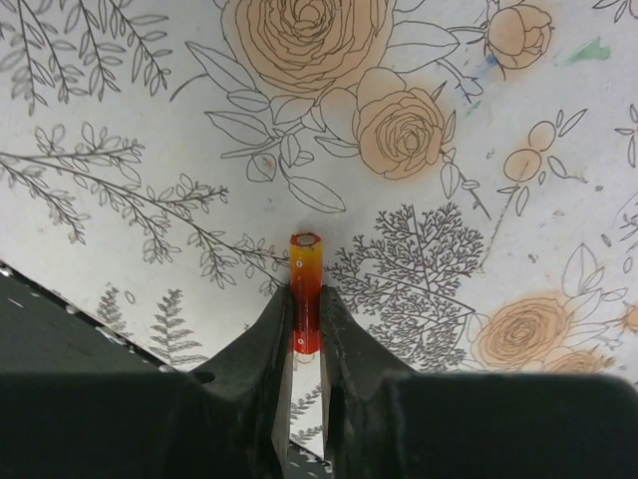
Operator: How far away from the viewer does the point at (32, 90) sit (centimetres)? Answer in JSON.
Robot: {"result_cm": 10.5}
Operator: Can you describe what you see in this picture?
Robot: A dark two-fingered gripper is over a white surface printed with line-drawn flowers and leafy branches, with a small red and orange battery-like object between its fingertips.
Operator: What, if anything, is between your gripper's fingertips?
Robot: A small object that looks like a battery is between them.
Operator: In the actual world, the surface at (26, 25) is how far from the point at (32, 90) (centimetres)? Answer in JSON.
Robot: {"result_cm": 1.5}
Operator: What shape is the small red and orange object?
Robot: It is a slim cylinder.
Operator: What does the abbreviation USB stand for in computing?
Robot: Universal Serial Bus
